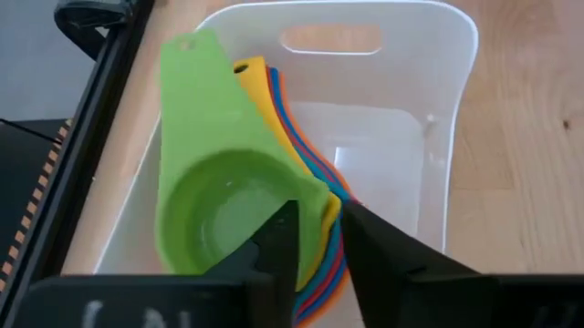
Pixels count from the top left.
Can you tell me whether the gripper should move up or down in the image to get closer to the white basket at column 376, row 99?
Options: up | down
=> up
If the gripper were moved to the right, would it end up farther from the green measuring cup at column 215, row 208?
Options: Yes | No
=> Yes
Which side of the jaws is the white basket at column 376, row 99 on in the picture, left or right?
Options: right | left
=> right
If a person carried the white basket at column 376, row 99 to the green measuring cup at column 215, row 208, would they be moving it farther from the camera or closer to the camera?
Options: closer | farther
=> closer
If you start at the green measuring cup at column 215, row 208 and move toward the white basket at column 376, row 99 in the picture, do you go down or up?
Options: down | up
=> up
